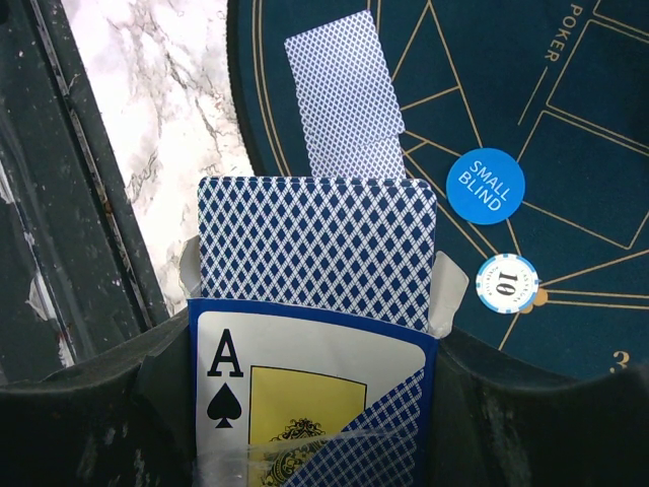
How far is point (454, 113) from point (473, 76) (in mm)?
27

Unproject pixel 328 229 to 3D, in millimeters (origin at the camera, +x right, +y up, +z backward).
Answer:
(0, 4, -99)

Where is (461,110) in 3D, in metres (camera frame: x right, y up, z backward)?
(0.090, 0.091, -0.265)

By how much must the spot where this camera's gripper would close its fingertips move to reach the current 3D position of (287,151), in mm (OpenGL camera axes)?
(-23, 86, -131)

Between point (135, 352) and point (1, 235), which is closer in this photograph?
point (135, 352)

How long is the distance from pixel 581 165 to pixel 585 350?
0.122 meters

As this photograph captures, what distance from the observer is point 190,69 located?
0.292 meters

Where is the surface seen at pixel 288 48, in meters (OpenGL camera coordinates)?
(-0.028, 0.139, -0.278)

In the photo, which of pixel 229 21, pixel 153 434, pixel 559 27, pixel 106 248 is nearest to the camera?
pixel 153 434

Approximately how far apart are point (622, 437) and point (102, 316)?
1.127ft

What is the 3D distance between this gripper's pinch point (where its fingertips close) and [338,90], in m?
0.179

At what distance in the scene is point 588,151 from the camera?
25.6 centimetres

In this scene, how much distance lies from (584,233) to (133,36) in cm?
35.2

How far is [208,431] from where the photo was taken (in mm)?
106

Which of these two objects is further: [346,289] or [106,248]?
[106,248]

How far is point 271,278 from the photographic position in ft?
0.335

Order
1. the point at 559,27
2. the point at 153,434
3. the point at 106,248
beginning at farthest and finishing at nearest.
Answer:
the point at 106,248
the point at 559,27
the point at 153,434

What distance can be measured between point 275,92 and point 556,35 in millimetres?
190

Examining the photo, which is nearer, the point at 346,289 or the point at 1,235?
the point at 346,289

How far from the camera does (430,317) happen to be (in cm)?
9.6

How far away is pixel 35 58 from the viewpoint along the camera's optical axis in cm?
30.9

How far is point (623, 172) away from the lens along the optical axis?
254 mm

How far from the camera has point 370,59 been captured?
0.271 m

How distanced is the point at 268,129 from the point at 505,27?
0.172 meters

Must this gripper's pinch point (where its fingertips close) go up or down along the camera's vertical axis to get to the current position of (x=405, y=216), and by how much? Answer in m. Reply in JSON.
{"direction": "up", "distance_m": 0.027}

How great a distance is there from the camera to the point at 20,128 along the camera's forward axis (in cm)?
31.2

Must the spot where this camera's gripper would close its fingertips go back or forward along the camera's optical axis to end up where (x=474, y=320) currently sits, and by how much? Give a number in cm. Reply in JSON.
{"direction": "forward", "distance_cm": 12.0}
